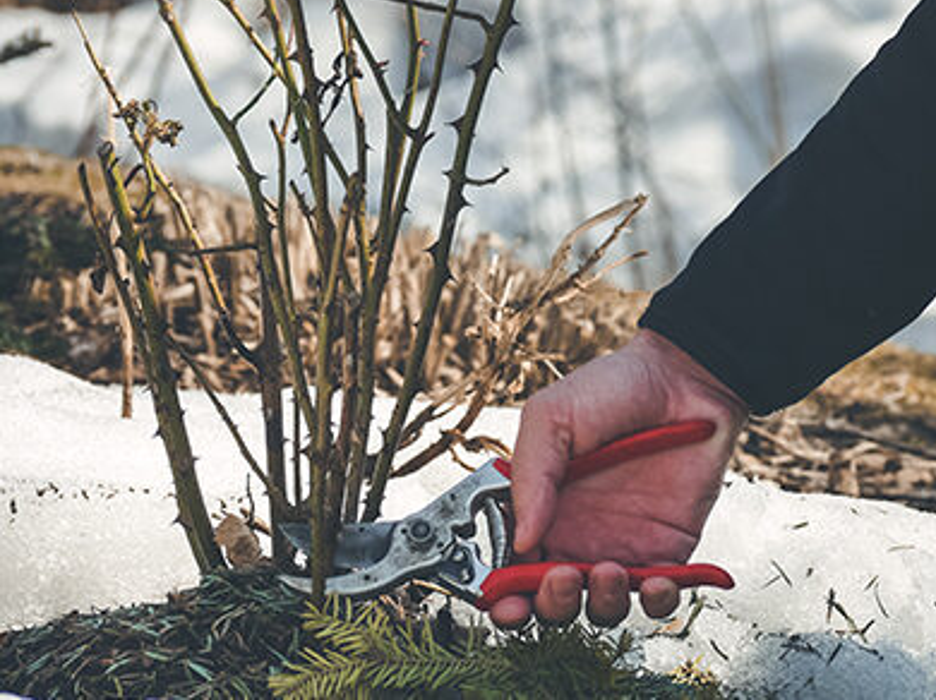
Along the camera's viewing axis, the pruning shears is 30.6 inches out.
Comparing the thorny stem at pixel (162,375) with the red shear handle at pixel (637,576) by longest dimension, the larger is the thorny stem.
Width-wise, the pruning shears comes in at 2.3 inches.
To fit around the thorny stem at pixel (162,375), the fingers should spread 0.4 inches.
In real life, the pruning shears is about 8.3 inches long.
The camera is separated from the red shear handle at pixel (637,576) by 30.4 inches.
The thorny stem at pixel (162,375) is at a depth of 30.4 inches.
